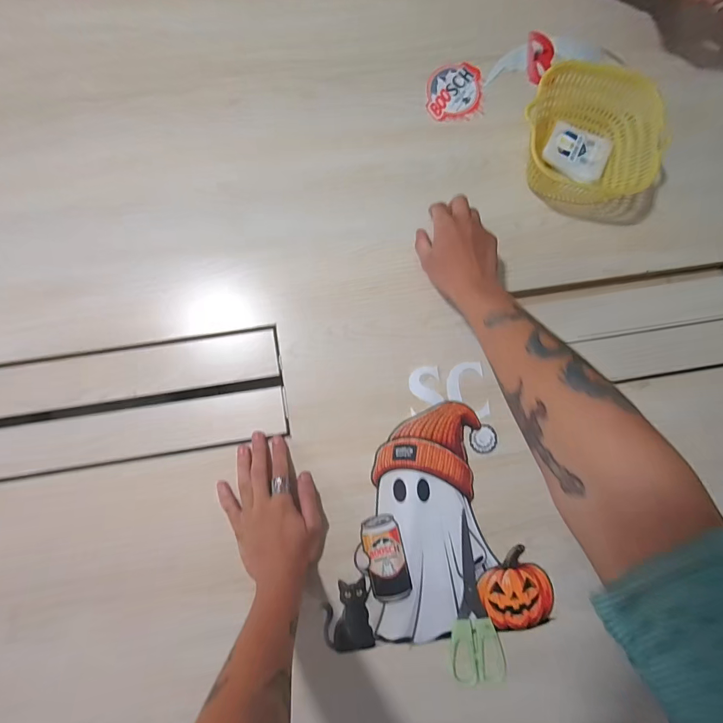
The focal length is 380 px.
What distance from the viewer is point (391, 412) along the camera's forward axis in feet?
1.625

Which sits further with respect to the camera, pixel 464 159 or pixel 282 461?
pixel 464 159

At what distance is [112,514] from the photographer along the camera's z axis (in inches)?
19.67

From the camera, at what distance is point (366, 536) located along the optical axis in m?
0.478

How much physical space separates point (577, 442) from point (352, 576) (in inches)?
13.28

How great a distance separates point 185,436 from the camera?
0.510m

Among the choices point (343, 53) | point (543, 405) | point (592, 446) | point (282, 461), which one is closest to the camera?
point (592, 446)

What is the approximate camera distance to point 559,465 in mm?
276

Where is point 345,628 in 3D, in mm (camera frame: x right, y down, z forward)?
(-20, 330, 466)

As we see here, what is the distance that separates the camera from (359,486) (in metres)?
0.485

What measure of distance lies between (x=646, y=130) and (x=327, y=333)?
19.26 inches

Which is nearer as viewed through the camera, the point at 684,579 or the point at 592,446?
the point at 684,579

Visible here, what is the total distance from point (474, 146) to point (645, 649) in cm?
57.4

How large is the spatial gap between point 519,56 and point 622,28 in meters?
0.171

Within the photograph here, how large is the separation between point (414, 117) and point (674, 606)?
1.935 feet

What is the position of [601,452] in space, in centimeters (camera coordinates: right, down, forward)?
(15.9, 6.0, 25.0)

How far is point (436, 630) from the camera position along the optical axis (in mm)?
466

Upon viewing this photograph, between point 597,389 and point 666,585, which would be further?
point 597,389

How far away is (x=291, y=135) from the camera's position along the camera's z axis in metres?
0.526

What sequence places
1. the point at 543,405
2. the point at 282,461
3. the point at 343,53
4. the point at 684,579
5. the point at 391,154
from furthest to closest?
1. the point at 343,53
2. the point at 391,154
3. the point at 282,461
4. the point at 543,405
5. the point at 684,579

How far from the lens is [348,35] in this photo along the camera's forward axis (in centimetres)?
60.5

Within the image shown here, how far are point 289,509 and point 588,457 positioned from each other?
12.67 inches

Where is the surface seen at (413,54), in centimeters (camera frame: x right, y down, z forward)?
(8.7, -51.6, 63.3)
